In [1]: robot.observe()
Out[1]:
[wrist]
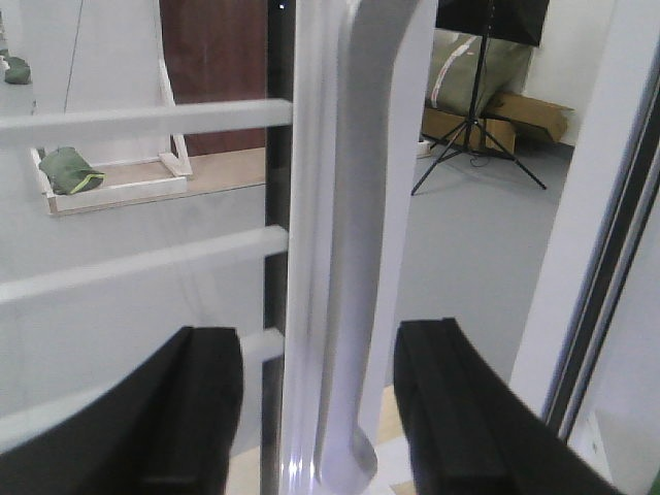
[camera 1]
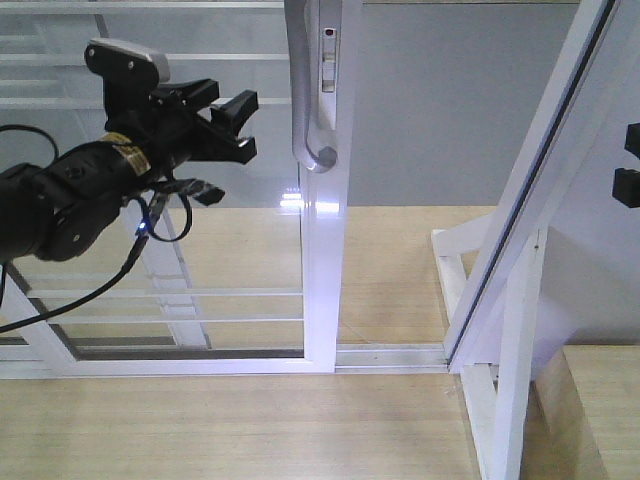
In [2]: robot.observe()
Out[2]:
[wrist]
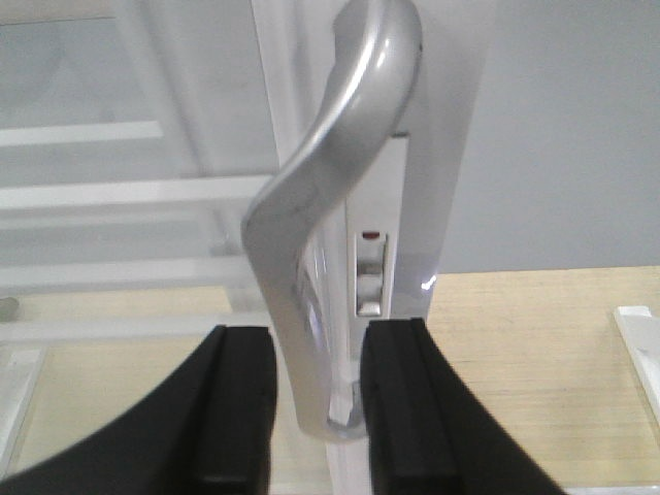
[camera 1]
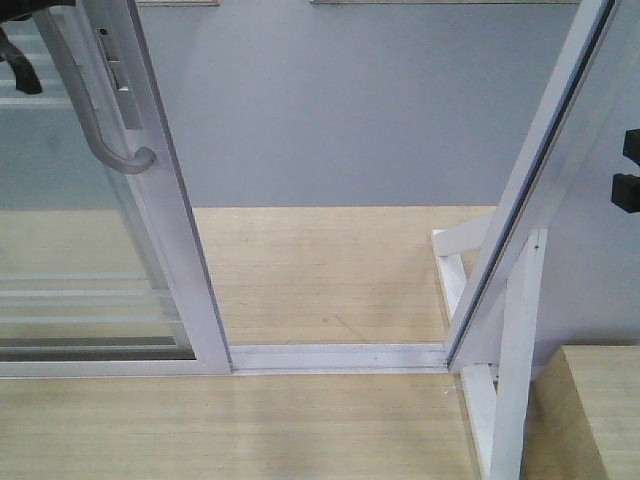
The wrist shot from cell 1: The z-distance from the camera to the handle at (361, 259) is 8.8 inches.
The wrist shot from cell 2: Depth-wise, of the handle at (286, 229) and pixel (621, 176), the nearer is the handle at (286, 229).
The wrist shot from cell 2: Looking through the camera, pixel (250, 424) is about 3.4 inches away.
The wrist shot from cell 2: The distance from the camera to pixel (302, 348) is 9.8 inches.
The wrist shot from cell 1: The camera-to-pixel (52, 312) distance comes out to 9.0 inches.
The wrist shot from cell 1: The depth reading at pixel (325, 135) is 9.9 inches.
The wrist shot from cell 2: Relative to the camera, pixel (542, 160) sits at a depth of 60.4 inches.
